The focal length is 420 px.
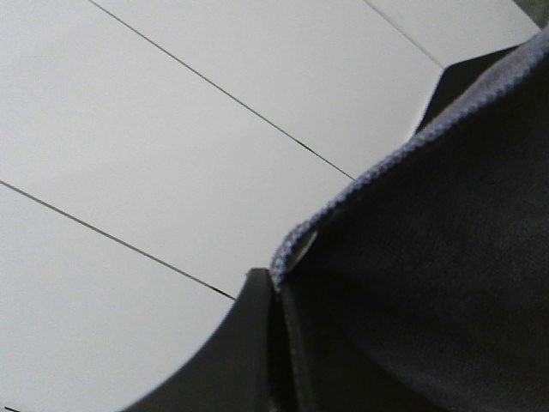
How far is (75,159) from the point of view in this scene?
33.35 inches

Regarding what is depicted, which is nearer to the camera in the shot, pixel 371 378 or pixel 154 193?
pixel 371 378

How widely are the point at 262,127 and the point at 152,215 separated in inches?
12.74

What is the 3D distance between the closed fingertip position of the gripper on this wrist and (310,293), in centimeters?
2.4

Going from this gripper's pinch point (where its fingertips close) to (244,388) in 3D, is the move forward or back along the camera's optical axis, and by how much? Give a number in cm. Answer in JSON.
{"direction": "back", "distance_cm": 5.6}

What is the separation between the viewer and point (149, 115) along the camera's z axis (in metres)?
0.902

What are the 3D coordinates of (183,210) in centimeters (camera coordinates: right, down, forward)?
(-20.0, 5.2, 94.3)

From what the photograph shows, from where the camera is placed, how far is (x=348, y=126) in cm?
107.3

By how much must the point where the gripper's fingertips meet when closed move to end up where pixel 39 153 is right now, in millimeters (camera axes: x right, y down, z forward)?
(-447, -97, 700)

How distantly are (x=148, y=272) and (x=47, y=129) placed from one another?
0.352 m

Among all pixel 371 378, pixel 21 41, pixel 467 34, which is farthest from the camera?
pixel 467 34

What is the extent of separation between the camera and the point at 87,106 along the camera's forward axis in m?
0.848

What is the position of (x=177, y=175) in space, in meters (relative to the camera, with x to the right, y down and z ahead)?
(-0.209, -0.026, 0.934)

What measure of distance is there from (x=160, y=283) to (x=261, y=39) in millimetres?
595

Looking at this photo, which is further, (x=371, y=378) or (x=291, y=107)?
(x=291, y=107)

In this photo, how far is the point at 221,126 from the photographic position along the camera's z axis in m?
0.965

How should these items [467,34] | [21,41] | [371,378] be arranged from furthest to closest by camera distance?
[467,34] → [21,41] → [371,378]

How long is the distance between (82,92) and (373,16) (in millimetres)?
698

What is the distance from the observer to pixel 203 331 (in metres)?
0.972

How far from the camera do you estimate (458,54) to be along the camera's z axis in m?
1.107

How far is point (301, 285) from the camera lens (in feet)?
0.341

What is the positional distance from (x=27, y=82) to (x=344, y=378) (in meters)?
0.907

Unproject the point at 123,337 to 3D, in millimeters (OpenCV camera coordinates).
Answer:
(-316, 319, 905)

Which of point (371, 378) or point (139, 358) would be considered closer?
point (371, 378)

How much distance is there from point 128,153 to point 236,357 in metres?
0.873

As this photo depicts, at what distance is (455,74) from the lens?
109.2cm

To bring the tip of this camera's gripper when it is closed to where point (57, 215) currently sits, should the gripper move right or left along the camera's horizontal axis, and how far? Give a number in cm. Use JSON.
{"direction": "left", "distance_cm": 42.3}
